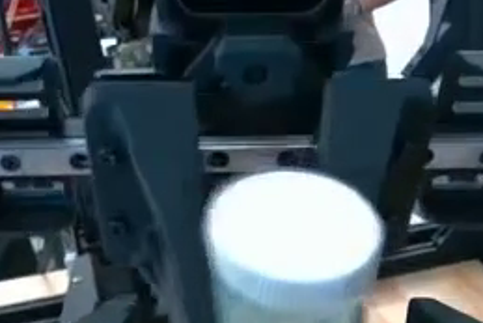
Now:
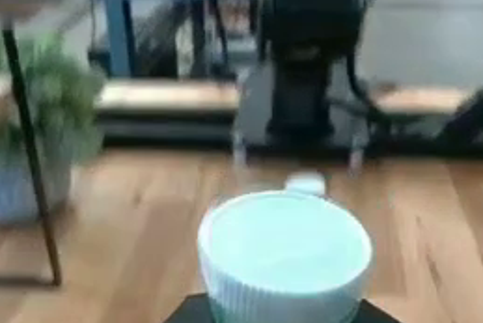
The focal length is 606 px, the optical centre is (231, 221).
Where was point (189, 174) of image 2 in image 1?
out of view
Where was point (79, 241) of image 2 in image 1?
out of view
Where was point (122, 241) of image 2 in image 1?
out of view
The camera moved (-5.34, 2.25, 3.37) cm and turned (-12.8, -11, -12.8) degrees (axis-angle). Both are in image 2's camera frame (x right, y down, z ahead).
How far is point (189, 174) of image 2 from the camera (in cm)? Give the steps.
Same point in image 1: out of view, so can't triangulate
Depth by eye ≈ 55.1 cm
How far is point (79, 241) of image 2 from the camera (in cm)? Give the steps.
Same point in image 1: out of view, so can't triangulate
Depth by eye ≈ 46.3 cm
